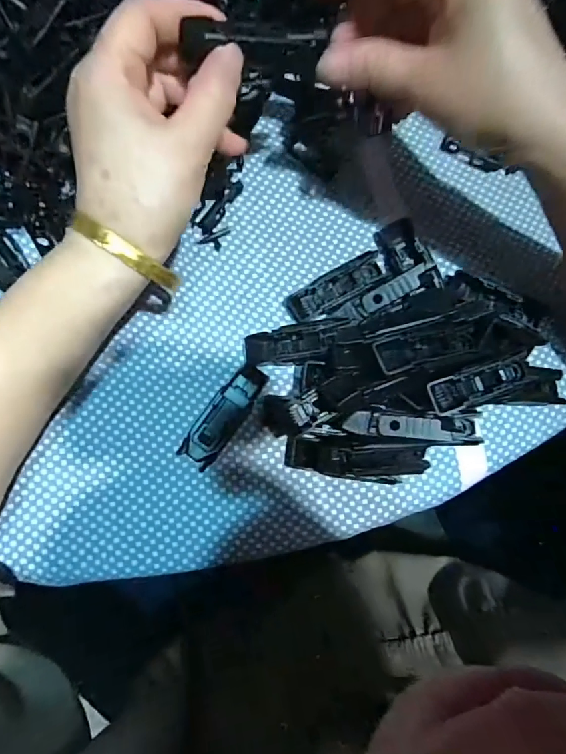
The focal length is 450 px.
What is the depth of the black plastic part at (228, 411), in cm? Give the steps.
Edge pixels: (259, 369), (191, 460)
Real size: about 6.6 cm
Apparent size = sqrt((259 - 191)^2 + (460 - 369)^2) = 114 px
Depth = focal length * real size / apparent size = 450 * 6.6 / 114 = 26.1 cm
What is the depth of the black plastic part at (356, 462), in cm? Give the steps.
Edge pixels: (285, 452), (429, 466)
Real size: about 8.3 cm
Apparent size = sqrt((429 - 285)^2 + (466 - 452)^2) = 145 px
Depth = focal length * real size / apparent size = 450 * 8.3 / 145 = 25.8 cm
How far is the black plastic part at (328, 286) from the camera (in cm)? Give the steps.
Edge pixels: (287, 312), (378, 255)
Real size: about 6.7 cm
Apparent size = sqrt((378 - 287)^2 + (312 - 255)^2) = 107 px
Depth = focal length * real size / apparent size = 450 * 6.7 / 107 = 28.2 cm
